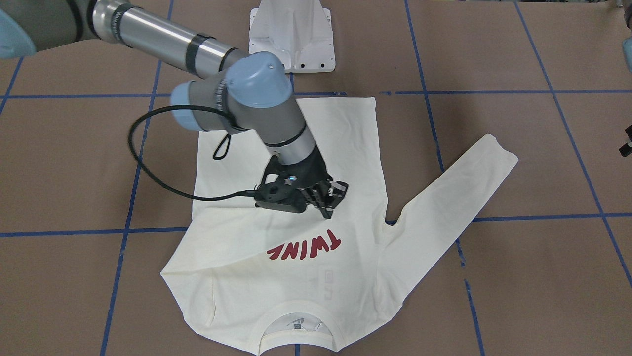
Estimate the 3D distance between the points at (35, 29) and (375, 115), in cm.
75.7
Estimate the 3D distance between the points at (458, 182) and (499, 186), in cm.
11.4
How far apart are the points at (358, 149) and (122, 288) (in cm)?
65.8
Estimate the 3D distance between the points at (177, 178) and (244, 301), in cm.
35.7
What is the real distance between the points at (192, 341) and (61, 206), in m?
0.462
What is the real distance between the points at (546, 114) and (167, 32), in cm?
103.7
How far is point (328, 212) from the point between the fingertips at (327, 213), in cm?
1.6
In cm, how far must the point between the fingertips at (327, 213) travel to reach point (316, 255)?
17.3
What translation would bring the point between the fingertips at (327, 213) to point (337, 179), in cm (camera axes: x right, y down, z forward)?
3.3, -6.9, 20.9
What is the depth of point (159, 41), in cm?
61.0
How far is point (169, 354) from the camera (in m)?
0.705
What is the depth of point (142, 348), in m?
0.709
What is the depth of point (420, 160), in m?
0.926
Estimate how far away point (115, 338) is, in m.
0.719
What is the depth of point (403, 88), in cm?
102.5
